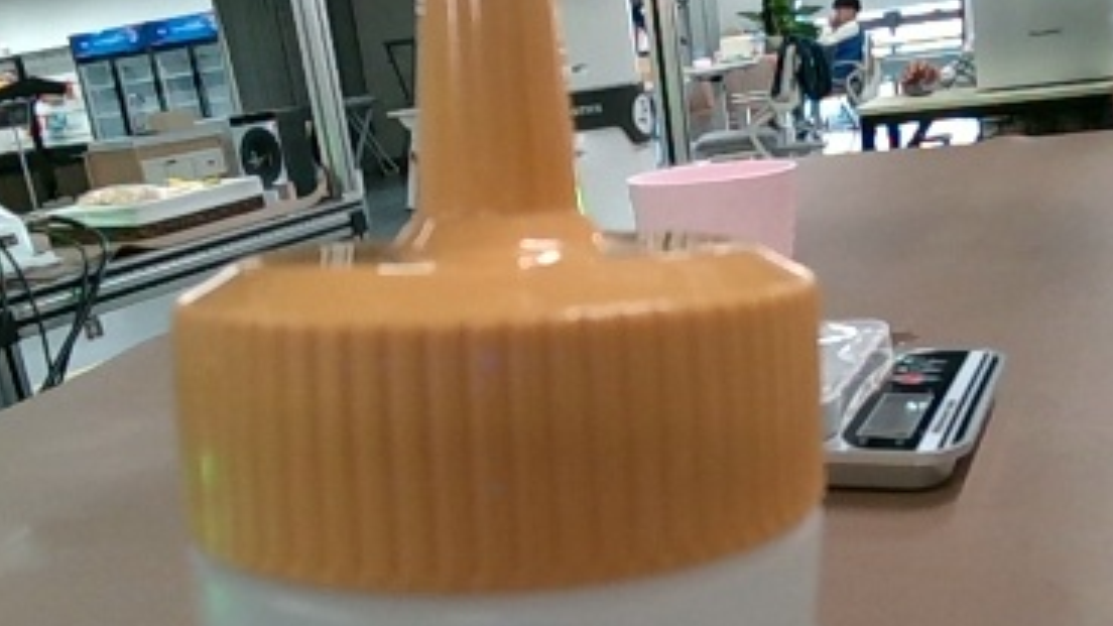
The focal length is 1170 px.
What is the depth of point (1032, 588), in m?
0.372
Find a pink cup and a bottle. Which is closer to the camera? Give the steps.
Pink cup: pixel (718, 201), depth: about 49.1 cm
Bottle: pixel (509, 539), depth: about 7.8 cm
Comparison: 7.8 < 49.1
Answer: bottle
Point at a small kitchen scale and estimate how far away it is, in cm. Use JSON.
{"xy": [905, 412], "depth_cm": 48.7}
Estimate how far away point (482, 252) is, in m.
0.089
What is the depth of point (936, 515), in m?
0.436
